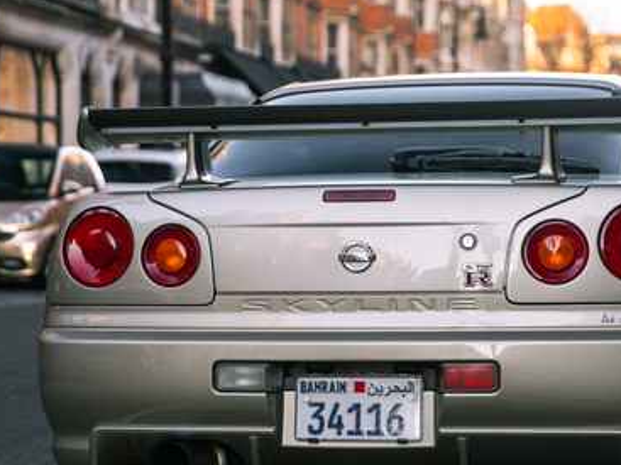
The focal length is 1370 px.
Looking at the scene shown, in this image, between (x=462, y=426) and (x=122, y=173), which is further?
(x=122, y=173)

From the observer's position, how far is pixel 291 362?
12.3ft

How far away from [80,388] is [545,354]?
131 centimetres

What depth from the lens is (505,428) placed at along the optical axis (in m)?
3.62

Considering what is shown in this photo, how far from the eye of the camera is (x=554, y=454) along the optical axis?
3643 millimetres

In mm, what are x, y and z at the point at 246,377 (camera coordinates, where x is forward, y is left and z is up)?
(3758, 176, -399)

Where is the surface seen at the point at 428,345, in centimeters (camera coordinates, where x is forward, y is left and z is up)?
(364, -32, -30)

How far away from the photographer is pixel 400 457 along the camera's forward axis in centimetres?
368

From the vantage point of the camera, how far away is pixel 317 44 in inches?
1918

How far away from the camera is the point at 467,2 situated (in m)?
76.4

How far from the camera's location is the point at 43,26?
2999cm

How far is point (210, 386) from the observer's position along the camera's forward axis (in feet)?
12.3

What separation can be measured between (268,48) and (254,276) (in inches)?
1559

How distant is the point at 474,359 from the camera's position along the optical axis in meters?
3.63

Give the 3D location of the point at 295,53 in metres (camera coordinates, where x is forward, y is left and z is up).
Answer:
(45.78, 0.51, 6.00)

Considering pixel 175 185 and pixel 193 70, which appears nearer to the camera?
pixel 175 185

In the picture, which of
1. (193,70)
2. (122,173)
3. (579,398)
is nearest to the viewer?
(579,398)

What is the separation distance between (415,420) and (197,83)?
3122 cm

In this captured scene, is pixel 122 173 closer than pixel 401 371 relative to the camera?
No

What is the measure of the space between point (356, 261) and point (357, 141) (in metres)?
0.93

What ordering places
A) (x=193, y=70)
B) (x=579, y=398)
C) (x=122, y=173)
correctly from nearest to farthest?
(x=579, y=398) → (x=122, y=173) → (x=193, y=70)

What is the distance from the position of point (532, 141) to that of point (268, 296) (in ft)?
3.75

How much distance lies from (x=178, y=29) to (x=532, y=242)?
112ft
